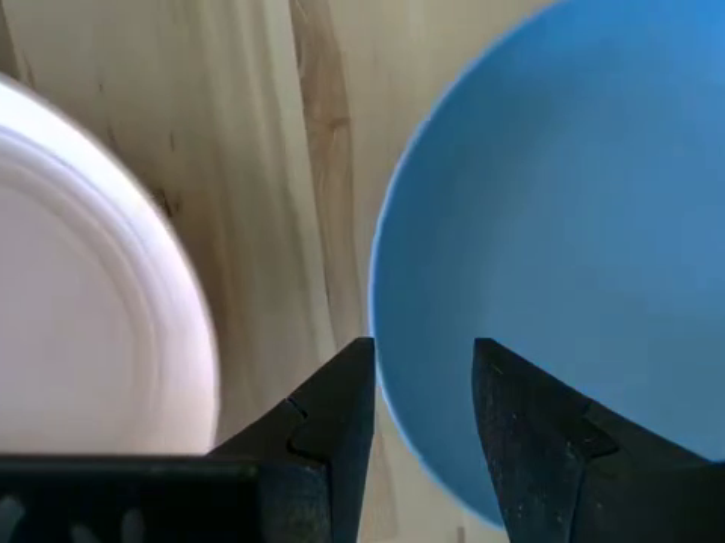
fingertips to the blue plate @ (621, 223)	11.4 cm
